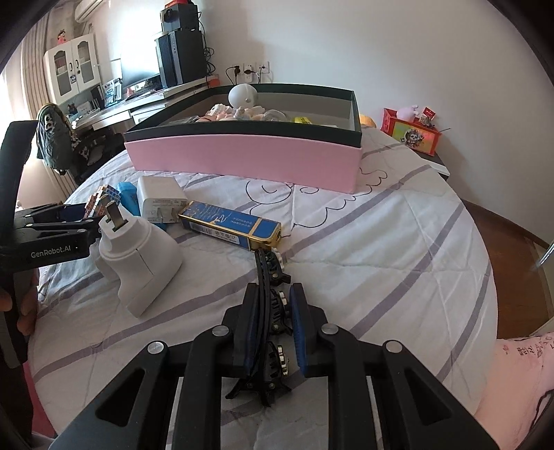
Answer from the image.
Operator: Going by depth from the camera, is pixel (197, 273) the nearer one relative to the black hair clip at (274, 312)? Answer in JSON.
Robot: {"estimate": false}
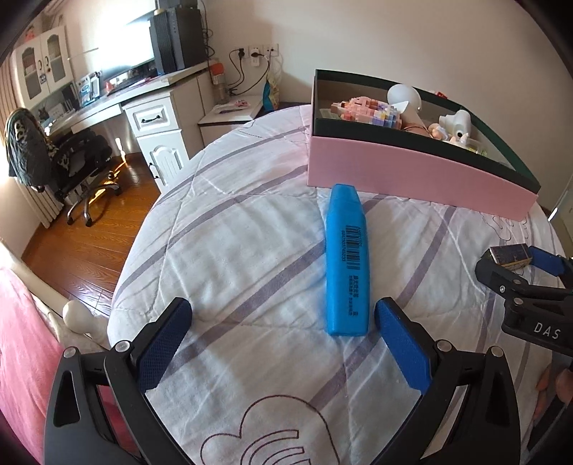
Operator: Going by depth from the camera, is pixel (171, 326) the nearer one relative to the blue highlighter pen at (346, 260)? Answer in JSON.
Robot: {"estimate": true}
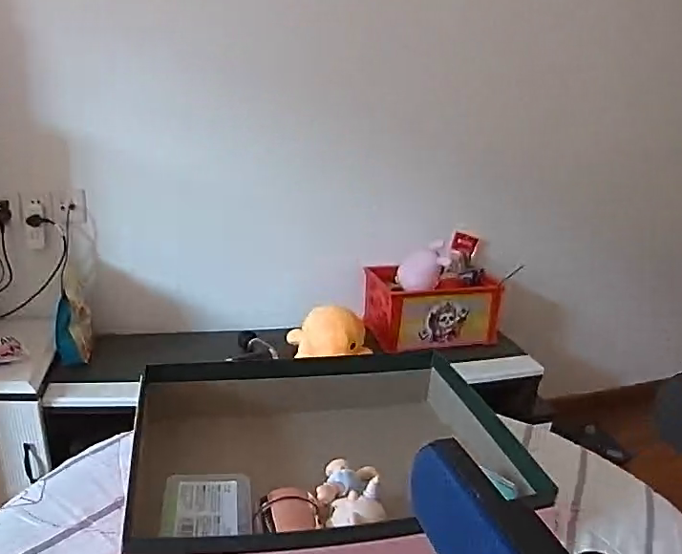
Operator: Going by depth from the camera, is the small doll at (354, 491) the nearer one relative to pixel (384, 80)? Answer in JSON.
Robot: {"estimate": true}
